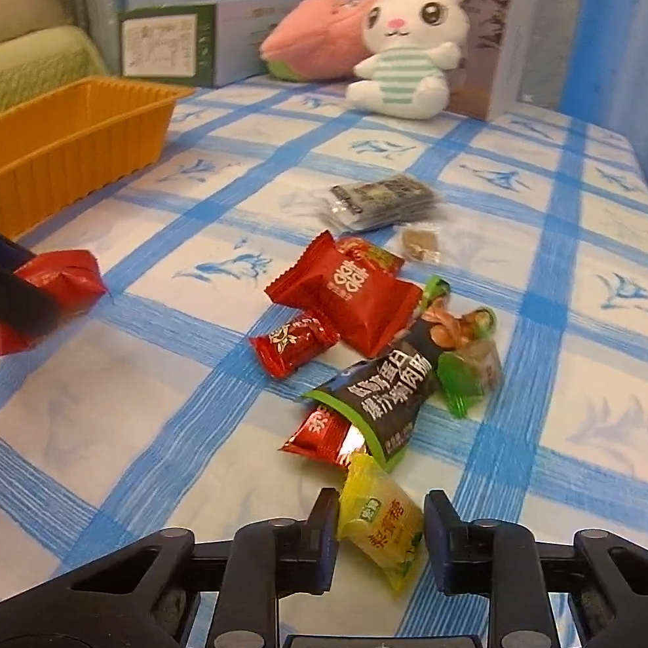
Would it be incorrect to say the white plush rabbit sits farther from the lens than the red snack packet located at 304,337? no
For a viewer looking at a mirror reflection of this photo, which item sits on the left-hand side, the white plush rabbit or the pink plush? the white plush rabbit
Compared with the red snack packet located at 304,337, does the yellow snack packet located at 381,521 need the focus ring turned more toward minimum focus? yes
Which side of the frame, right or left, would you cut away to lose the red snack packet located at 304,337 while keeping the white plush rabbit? left
